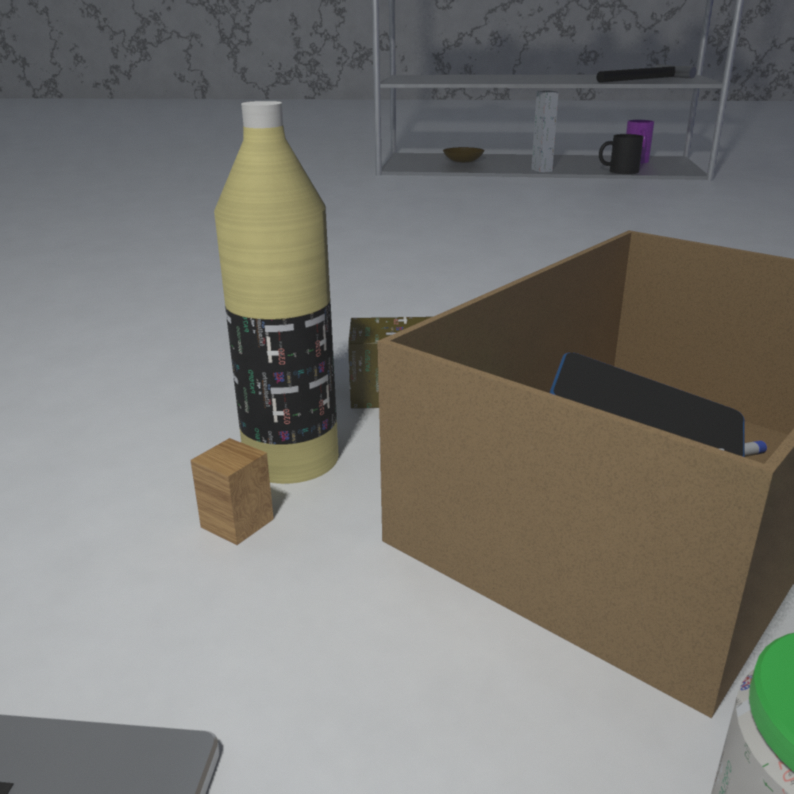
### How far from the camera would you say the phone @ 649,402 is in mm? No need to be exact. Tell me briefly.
It's roughly 600 mm from the lens.

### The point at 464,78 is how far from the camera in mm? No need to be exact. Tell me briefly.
The point at 464,78 sits about 1967 mm away.

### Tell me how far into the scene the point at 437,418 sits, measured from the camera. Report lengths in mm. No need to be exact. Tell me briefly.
514 mm from the camera.

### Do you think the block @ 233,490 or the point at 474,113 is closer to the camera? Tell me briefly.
The block @ 233,490 is closer.

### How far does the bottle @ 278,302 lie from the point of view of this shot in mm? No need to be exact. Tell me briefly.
It's roughly 602 mm from the lens.

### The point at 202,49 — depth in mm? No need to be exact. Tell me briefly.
Around 3553 mm.

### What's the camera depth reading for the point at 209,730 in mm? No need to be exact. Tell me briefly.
Roughly 446 mm.

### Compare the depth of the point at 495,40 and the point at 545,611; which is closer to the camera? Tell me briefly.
The point at 545,611 is closest.

